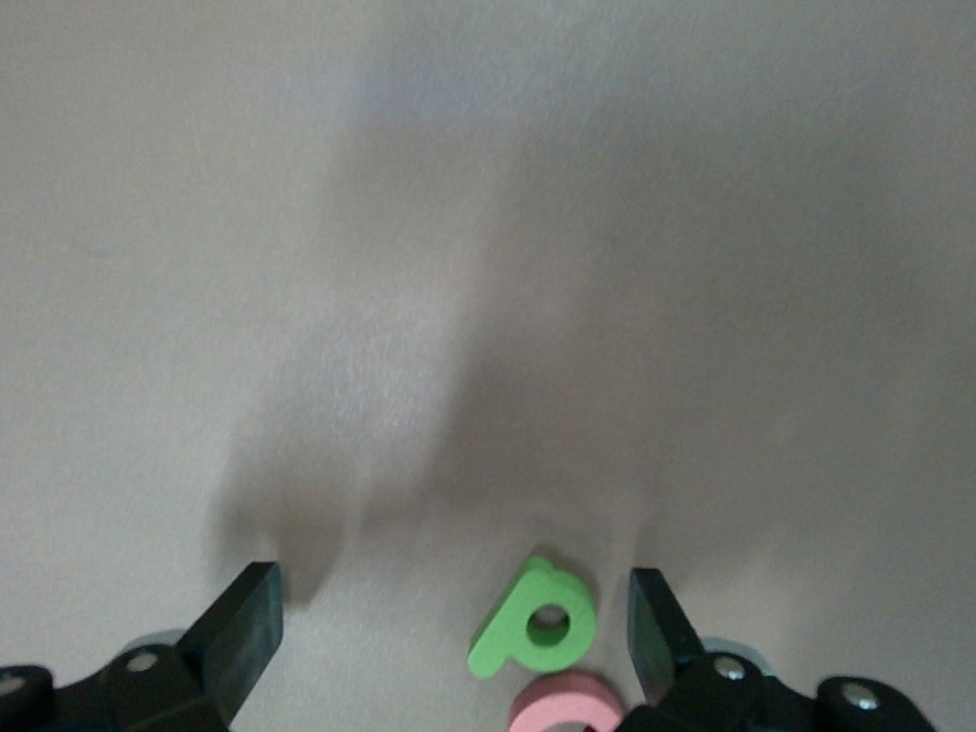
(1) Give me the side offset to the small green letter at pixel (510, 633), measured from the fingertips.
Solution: Right by 1.5 cm
